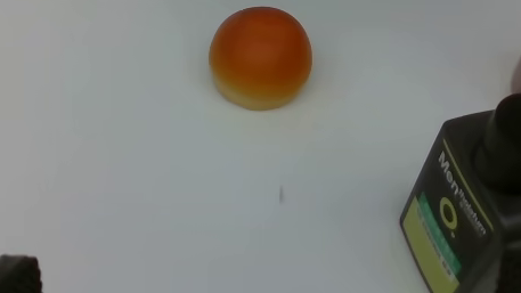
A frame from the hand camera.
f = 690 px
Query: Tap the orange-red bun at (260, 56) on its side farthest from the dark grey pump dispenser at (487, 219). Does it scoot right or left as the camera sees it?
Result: right
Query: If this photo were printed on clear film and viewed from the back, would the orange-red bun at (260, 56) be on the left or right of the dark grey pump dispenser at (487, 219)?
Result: right
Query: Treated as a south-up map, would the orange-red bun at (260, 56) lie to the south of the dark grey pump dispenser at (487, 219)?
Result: yes
